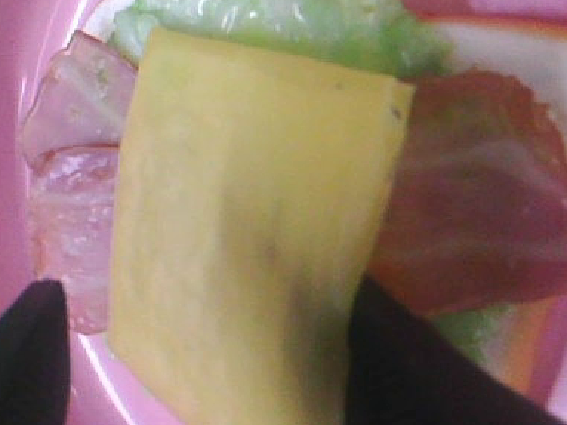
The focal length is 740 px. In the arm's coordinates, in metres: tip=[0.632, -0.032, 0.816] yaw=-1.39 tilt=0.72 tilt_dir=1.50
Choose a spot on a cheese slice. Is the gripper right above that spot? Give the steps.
Cheese slice: pixel (259, 153)
Going straight down, the gripper lands at: (219, 304)
Offset right in the image ≈ 0.005 m
Offset up in the image ≈ 0.027 m
Image right, in the arm's axes = (cos(yaw), sin(yaw)) = (cos(-1.39), sin(-1.39)) = (0.180, -0.984)
Image up, in the arm's axes = (-sin(yaw), cos(yaw)) = (0.984, 0.180)
Move = offset right · image right + offset up · image up = 0.005 · (0.180, -0.984) + 0.027 · (0.984, 0.180) = (0.027, 0.000) m
Target = tip + move = (0.632, -0.032) + (0.027, 0.000) = (0.659, -0.032) m
Length of the move = √(0.027² + 0.000²) = 0.027 m
Lined up (within 0.02 m)? 0.027 ≥ 0.02, so no
